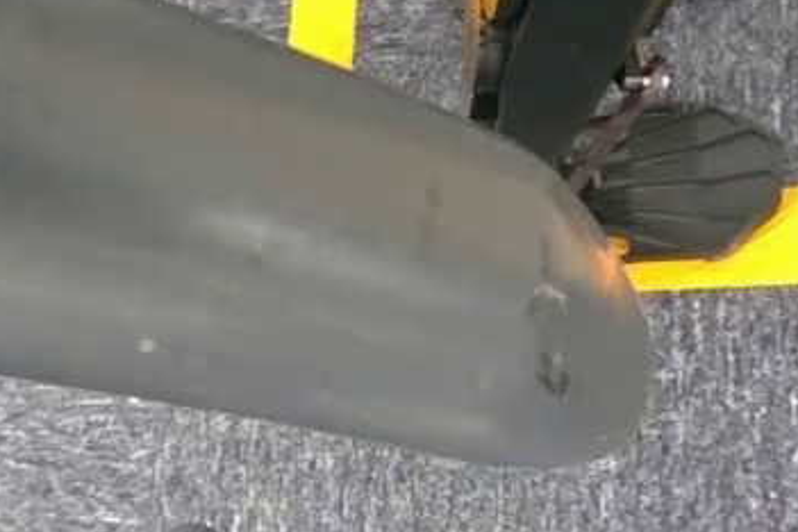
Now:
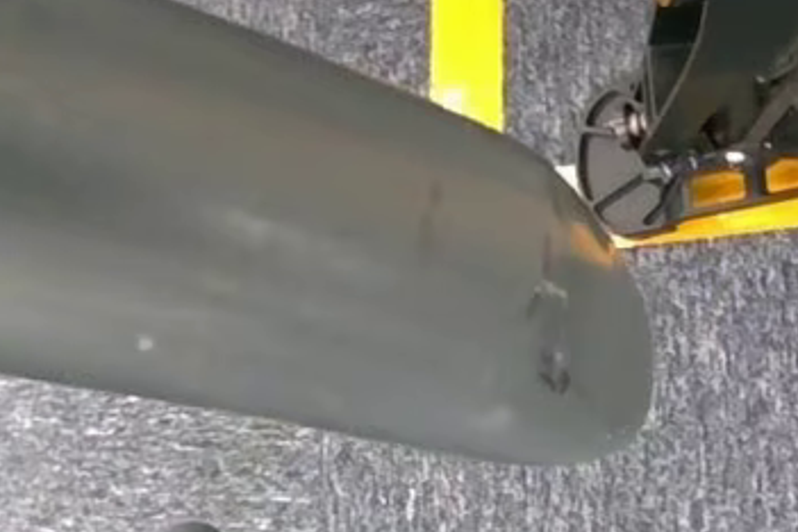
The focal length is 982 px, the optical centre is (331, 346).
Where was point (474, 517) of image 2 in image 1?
out of view
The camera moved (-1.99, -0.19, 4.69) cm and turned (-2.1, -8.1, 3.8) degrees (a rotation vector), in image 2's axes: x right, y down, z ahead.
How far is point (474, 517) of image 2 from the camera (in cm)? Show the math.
Match in image 1: out of view, so can't triangulate
Depth by eye ≈ 84.9 cm
